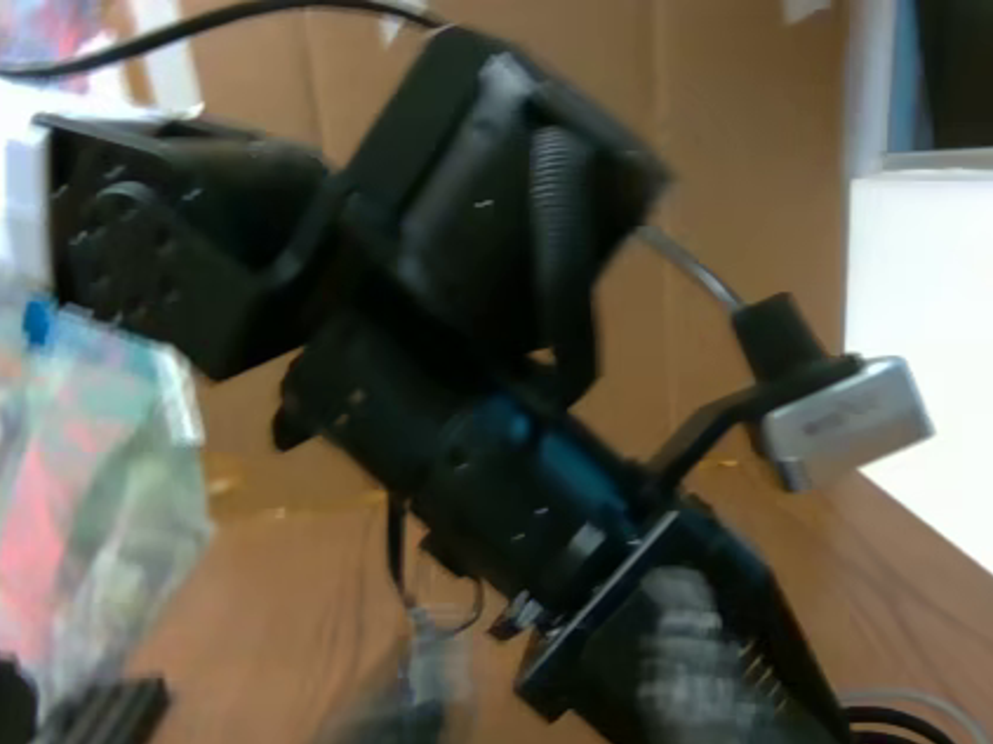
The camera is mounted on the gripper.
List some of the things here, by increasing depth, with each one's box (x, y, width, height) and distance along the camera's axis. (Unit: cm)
- silver webcam: [753, 358, 181, 134]; 20.1 cm
- brown cardboard panel: [181, 0, 141, 146]; 82.7 cm
- brown cardboard panel: [657, 0, 188, 417]; 87.5 cm

